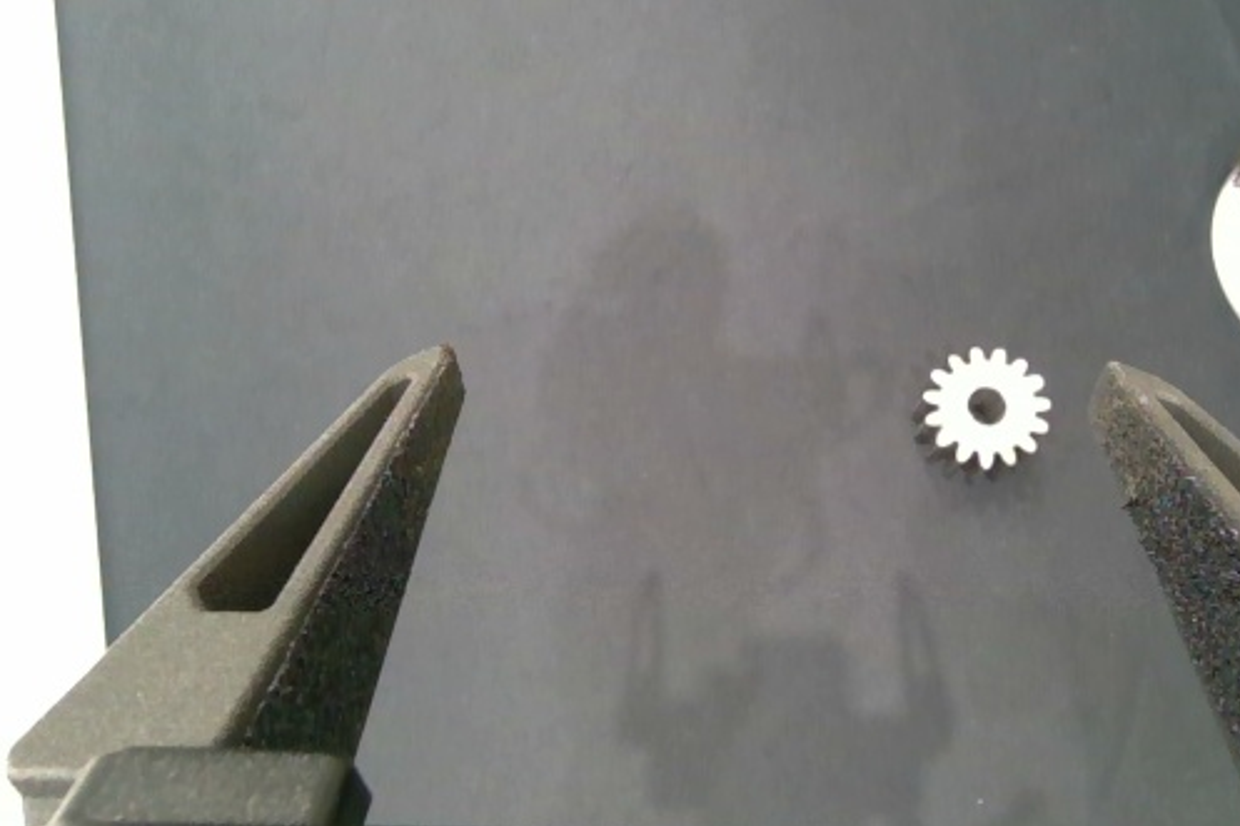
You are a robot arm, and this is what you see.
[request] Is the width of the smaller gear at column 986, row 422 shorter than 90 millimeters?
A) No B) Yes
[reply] B
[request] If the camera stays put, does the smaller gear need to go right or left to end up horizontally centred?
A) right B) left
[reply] B
